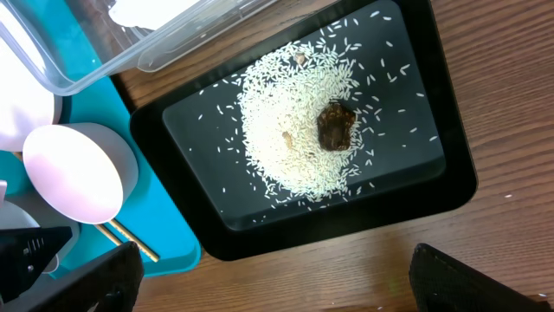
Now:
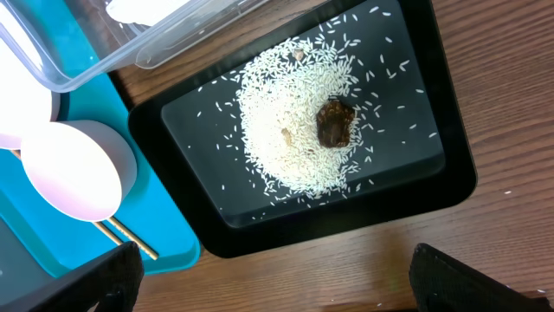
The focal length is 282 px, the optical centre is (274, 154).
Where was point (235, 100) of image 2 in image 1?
[237, 103]
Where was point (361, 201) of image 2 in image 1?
[362, 204]
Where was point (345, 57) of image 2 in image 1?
[346, 61]
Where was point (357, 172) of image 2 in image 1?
[358, 175]
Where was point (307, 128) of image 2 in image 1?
[308, 131]
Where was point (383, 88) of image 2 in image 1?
[384, 92]
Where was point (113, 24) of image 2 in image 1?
[116, 28]
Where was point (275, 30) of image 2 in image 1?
[277, 34]
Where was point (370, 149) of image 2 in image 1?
[371, 152]
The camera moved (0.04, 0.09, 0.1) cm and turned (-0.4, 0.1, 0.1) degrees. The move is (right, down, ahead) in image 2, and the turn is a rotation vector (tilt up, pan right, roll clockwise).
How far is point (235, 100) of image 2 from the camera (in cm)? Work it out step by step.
Same point in image 1: (237, 103)
Lens distortion: small
Without the rotation = (237, 103) rotated by (0.4, -0.1, -0.1) degrees = (236, 101)
Shift in x = 236 - 235 = 1 px, too small to triangulate
Depth ≈ 27.5 cm
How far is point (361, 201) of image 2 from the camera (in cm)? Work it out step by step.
Same point in image 1: (362, 204)
Lens distortion: small
Without the rotation = (362, 204) rotated by (0.4, -0.1, -0.1) degrees = (361, 202)
Shift in y = 202 - 201 = 1 px, too small to triangulate
Depth ≈ 28.7 cm
